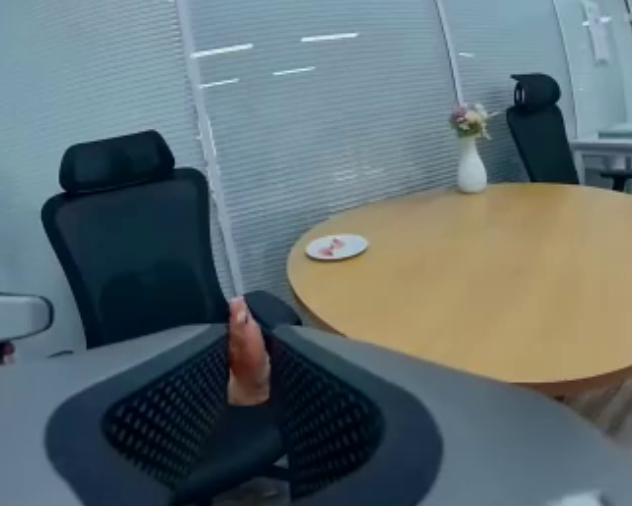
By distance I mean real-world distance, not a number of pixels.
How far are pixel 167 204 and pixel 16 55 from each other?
0.843 meters

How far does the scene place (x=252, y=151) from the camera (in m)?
0.977

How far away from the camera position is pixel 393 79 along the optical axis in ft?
3.412

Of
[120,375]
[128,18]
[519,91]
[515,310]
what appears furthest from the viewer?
[519,91]

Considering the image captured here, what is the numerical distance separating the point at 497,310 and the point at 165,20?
3.891ft

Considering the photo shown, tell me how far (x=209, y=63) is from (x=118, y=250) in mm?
696

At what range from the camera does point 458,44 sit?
1069 millimetres

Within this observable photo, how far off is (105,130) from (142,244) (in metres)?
0.432

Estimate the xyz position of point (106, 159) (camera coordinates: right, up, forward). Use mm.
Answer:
(-621, 259, 712)

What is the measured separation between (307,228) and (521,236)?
70.5cm

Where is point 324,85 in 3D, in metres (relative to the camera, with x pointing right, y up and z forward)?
(0.052, 0.601, 0.972)

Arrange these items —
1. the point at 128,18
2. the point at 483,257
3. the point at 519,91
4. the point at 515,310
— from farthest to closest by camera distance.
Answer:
1. the point at 519,91
2. the point at 128,18
3. the point at 483,257
4. the point at 515,310

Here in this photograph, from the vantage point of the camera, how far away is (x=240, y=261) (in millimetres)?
1094

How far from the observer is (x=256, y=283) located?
1139mm

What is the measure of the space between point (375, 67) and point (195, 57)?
0.685 m

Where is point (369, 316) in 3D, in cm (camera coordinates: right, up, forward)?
(8.3, -9.8, 47.0)

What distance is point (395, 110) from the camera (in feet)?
3.553

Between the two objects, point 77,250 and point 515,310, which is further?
point 77,250

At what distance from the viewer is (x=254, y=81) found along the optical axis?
89.6 centimetres

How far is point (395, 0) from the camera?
0.937m

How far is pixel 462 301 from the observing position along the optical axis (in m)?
0.464

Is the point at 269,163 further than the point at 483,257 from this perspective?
Yes

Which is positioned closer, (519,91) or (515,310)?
(515,310)
